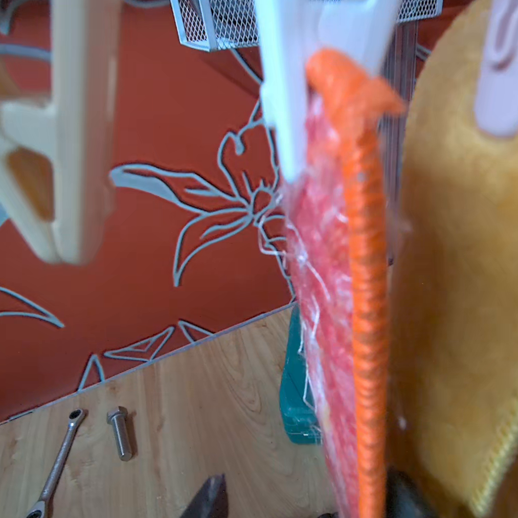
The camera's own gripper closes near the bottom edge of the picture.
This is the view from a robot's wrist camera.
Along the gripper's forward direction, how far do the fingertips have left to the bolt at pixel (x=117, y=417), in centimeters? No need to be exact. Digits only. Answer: 25
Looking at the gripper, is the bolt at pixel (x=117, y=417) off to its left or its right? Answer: left
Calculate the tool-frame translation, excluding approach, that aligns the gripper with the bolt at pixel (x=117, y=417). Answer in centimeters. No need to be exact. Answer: 23 left, then 22 down
